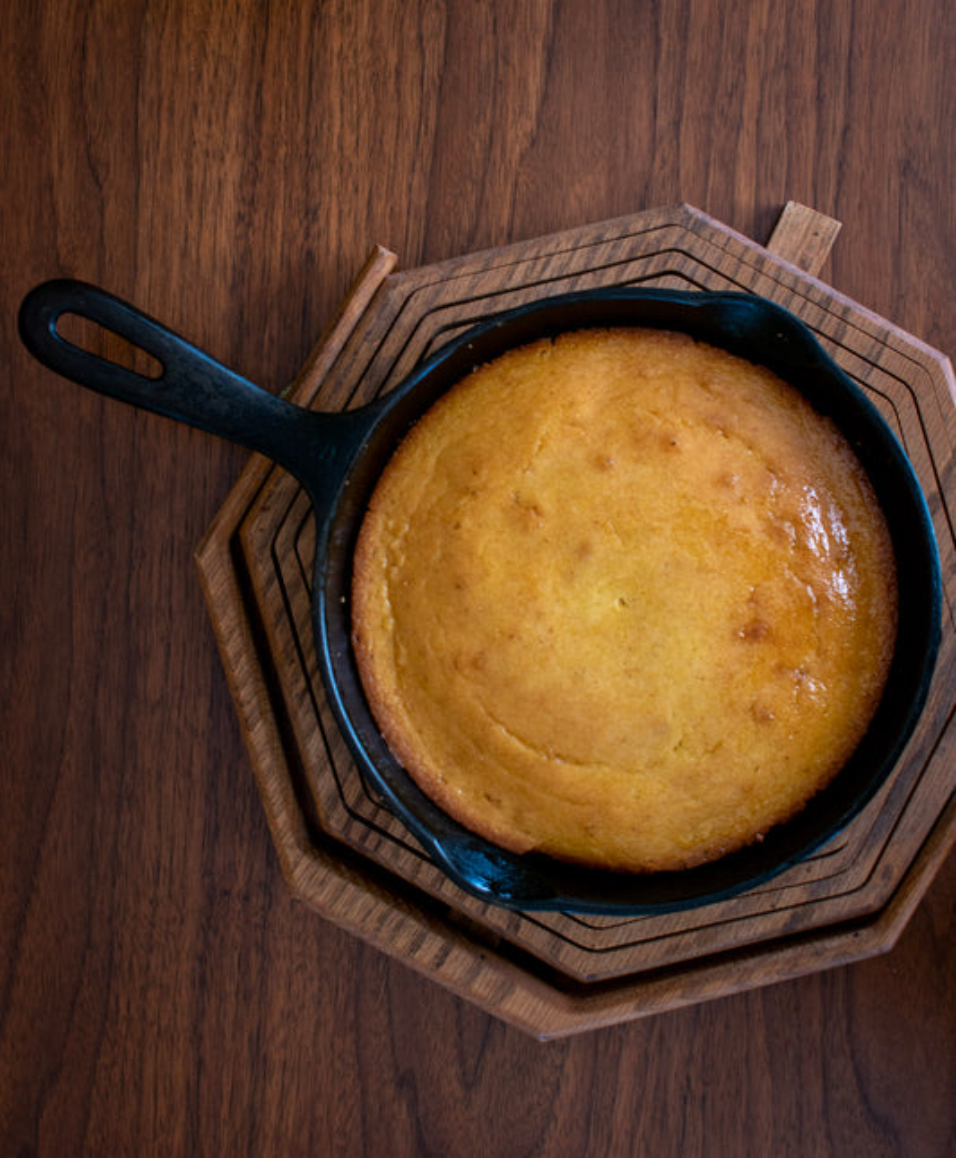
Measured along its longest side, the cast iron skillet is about 33.7 centimetres.
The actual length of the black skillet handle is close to 12.3 centimetres.
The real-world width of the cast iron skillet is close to 20.0 centimetres.
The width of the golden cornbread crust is 18.5 centimetres.
